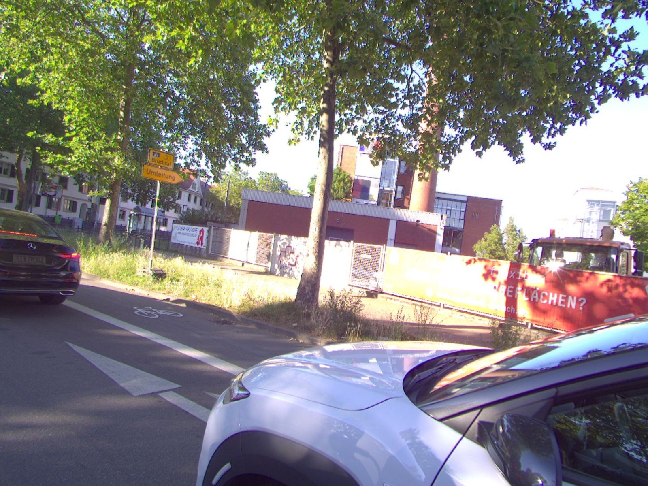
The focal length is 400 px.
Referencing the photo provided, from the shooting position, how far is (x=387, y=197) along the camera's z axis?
200ft

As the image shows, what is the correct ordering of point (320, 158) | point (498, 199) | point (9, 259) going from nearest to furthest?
point (9, 259)
point (320, 158)
point (498, 199)

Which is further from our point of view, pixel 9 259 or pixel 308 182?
pixel 308 182

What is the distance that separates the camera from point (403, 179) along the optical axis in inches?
2469

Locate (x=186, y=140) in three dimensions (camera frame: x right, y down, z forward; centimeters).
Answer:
(-658, -473, 1972)

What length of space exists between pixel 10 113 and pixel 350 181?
3550cm

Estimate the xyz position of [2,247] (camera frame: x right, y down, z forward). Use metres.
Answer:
(-4.28, 0.06, 5.52)

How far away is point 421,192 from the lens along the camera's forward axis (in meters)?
54.2

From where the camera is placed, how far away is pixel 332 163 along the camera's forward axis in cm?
815

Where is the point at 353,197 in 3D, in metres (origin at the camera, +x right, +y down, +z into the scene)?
(4.07, -6.00, 54.44)

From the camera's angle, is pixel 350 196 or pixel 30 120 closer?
pixel 30 120

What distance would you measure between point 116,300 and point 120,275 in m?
3.27

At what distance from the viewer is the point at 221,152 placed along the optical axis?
19933 millimetres

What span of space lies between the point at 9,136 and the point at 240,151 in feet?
60.7

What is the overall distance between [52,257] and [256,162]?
13264mm

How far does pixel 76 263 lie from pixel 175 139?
13869mm

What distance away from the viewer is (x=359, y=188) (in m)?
54.4

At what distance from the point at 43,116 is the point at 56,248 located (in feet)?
99.2

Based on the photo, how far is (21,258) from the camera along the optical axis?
18.7ft

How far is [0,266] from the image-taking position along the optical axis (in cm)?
551

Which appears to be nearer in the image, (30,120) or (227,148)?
(227,148)

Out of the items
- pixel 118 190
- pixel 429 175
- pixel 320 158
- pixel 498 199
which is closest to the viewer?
pixel 320 158

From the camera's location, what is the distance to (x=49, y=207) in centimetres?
5509
